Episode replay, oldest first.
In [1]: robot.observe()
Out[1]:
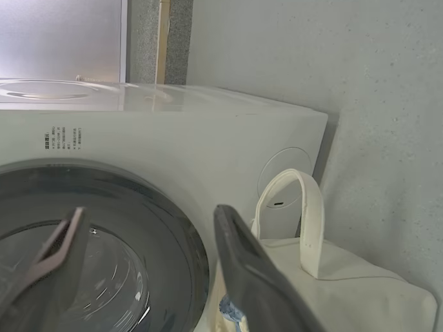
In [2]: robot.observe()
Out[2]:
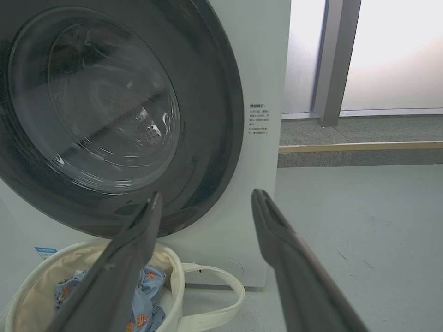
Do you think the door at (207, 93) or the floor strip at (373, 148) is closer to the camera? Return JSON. {"result": "door"}
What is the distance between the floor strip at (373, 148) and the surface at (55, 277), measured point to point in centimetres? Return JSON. {"result_cm": 126.6}
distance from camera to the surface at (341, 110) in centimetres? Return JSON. {"result_cm": 136.5}
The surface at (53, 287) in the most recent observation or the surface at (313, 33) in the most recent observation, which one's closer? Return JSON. {"result": "surface at (53, 287) in the most recent observation"}
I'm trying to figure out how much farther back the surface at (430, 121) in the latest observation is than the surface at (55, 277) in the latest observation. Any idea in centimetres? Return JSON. {"result_cm": 83.9}
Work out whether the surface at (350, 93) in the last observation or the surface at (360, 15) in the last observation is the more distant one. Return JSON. {"result": "surface at (350, 93) in the last observation"}
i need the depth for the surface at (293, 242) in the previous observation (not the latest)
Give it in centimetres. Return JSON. {"result_cm": 51.2}
